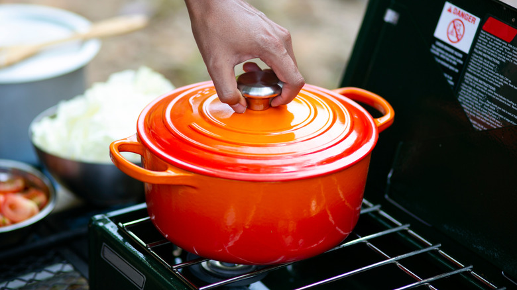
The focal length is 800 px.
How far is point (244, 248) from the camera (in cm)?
75.9
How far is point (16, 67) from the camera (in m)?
1.243
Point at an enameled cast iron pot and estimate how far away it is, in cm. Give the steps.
Location: (255, 170)
Edge pixels: (122, 170), (368, 164)
Apparent size = sqrt((368 - 122)^2 + (170 - 164)^2) = 246 px
Real size ≈ 23.3 cm
Depth = focal length * real size / apparent size = 800 * 23.3 / 246 = 75.8 cm
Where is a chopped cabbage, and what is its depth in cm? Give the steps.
Location: (100, 116)
Edge pixels: (43, 149), (164, 77)
Apparent size = sqrt((164 - 43)^2 + (149 - 77)^2) = 141 px
Real size ≈ 21.0 cm
Depth = focal length * real size / apparent size = 800 * 21.0 / 141 = 119.1 cm
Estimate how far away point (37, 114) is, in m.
1.262
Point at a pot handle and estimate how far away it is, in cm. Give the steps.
Location: (144, 173)
Edge pixels: (109, 147), (193, 185)
Apparent size = sqrt((193 - 109)^2 + (185 - 147)^2) = 92 px
Real size ≈ 8.4 cm
Depth = focal length * real size / apparent size = 800 * 8.4 / 92 = 73.0 cm
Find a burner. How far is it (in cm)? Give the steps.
Location: (223, 271)
Edge pixels: (187, 267), (264, 276)
Apparent size = sqrt((264 - 187)^2 + (276 - 267)^2) = 78 px
Real size ≈ 8.5 cm
Depth = focal length * real size / apparent size = 800 * 8.5 / 78 = 87.2 cm
